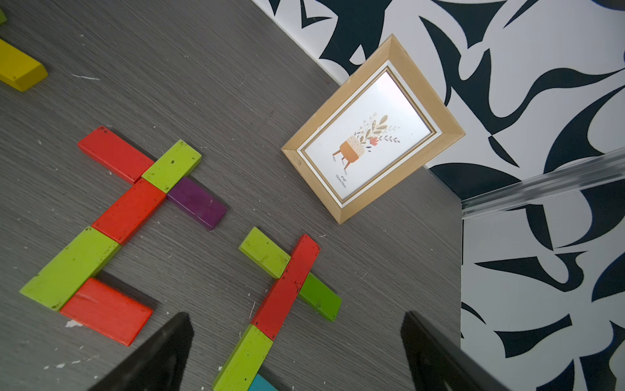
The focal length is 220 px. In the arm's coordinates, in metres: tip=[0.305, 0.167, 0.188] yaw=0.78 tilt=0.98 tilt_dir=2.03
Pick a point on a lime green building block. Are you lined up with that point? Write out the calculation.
Lime green building block: pixel (237, 373)
Going straight down, the gripper lands at: (232, 314)
Offset right in the image ≈ 0.009 m
Offset up in the image ≈ -0.049 m
Image right, in the arm's axes = (cos(yaw), sin(yaw)) = (cos(0.78), sin(0.78)) = (0.711, 0.703)
Image up, in the arm's axes = (-sin(yaw), cos(yaw)) = (-0.703, 0.711)
Move = offset right · image right + offset up · image up = 0.009 · (0.711, 0.703) + (-0.049) · (-0.703, 0.711) = (0.041, -0.029) m
Goal = tip + move = (0.305, 0.167) + (0.041, -0.029) = (0.346, 0.138) m
Distance to move = √(0.041² + (-0.029)²) = 0.050 m
Lined up (within 0.02 m)? 0.050 ≥ 0.02, so no
